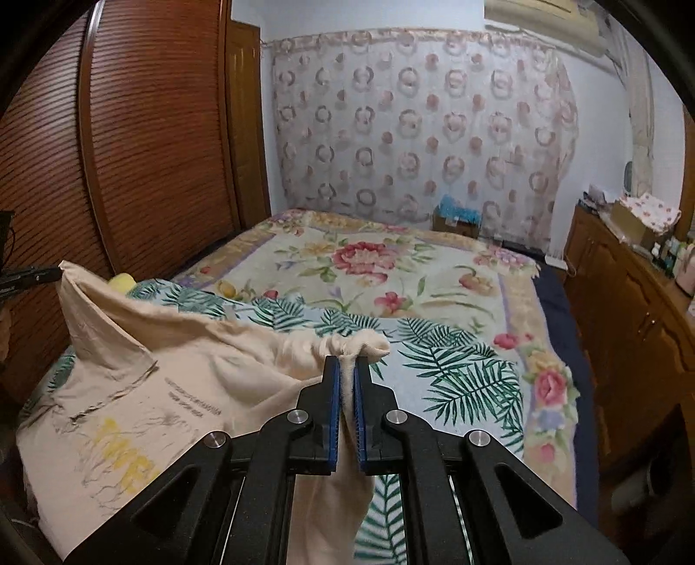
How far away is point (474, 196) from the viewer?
5.334 feet

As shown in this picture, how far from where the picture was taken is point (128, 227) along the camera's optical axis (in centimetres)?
71.1

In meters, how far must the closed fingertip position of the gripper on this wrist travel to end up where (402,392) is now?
0.159

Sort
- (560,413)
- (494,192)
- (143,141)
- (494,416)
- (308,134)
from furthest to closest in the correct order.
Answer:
(308,134), (494,192), (143,141), (560,413), (494,416)

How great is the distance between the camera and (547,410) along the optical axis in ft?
1.554

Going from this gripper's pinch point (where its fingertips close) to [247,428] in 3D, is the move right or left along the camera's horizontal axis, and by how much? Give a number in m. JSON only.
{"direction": "left", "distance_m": 0.066}

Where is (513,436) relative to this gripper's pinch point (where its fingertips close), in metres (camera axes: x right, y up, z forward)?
(0.165, -0.105, 0.079)

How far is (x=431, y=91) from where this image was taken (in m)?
1.337

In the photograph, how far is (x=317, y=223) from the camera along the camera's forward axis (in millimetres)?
1320

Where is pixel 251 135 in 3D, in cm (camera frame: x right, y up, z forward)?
(-70.5, 116.1, 161.7)

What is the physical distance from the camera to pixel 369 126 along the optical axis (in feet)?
5.345

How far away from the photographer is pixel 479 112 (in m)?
1.301

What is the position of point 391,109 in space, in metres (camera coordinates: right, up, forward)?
(0.289, 1.265, 1.507)

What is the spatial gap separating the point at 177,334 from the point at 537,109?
6.695 feet

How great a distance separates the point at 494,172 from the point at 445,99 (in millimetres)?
590

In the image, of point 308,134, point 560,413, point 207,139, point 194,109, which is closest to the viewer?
point 560,413

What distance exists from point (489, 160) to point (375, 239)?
1069 millimetres

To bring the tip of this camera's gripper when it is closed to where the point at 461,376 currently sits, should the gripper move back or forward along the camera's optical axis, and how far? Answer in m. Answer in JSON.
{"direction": "forward", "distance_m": 0.145}

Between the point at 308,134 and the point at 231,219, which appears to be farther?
the point at 308,134

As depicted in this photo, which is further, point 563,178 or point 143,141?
point 563,178

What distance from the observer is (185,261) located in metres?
1.009

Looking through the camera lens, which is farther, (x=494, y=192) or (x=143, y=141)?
(x=494, y=192)

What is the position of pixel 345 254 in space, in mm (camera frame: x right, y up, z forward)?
(-14, 169, 1088)

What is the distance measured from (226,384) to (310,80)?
2163mm

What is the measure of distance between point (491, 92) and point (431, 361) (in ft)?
6.009

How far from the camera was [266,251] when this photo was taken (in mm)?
1064

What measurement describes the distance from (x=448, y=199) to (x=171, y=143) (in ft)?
5.541
